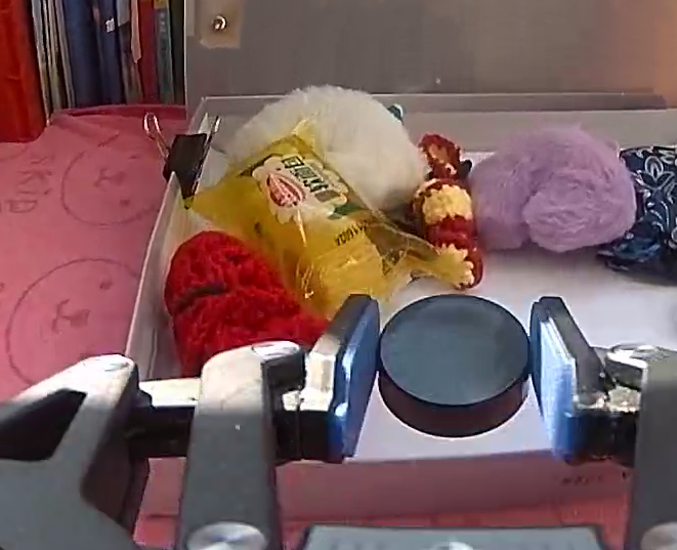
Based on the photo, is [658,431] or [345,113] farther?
[345,113]

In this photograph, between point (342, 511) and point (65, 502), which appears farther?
point (342, 511)

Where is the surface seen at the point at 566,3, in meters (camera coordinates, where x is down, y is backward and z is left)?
(-0.148, -0.389, -0.124)

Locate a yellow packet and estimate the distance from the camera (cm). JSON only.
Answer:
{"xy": [324, 224], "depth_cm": 27.6}

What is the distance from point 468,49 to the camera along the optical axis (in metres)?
0.402

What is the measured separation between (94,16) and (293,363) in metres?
0.358

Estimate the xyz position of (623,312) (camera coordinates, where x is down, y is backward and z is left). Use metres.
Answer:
(0.018, -0.304, -0.117)

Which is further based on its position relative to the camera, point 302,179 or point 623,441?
point 302,179

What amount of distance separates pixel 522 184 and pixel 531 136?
0.030 metres

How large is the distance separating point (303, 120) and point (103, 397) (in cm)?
27.0

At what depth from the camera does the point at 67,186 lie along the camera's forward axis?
38.3 cm

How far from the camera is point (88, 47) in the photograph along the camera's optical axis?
41.8 centimetres

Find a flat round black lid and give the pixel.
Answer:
(454, 365)

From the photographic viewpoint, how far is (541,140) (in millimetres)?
333

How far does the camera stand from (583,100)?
1.282ft

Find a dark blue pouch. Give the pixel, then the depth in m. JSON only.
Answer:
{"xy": [668, 206], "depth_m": 0.313}

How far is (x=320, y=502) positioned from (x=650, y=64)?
31.3cm

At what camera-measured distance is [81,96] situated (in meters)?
0.434

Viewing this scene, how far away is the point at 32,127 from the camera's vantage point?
41.5cm

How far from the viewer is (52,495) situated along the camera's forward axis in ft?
0.235

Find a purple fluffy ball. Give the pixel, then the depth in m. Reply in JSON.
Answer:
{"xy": [554, 189], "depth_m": 0.312}
